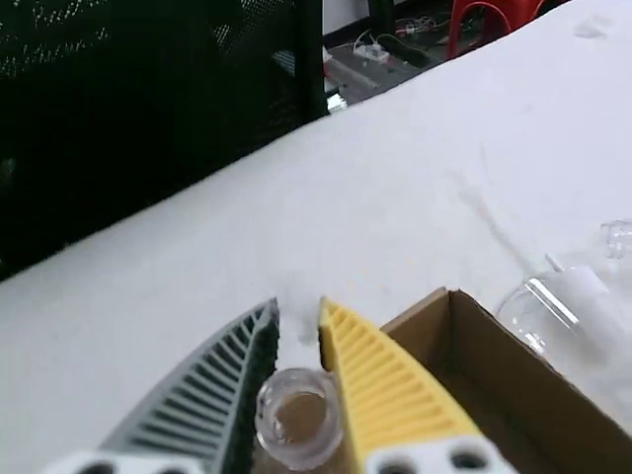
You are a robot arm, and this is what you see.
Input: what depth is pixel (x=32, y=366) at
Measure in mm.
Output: 228mm.
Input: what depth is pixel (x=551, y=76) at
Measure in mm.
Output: 317mm.
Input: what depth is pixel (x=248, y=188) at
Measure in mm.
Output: 289mm.
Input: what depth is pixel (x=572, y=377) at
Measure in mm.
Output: 186mm.
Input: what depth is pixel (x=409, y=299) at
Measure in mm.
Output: 219mm.
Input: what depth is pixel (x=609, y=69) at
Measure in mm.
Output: 315mm.
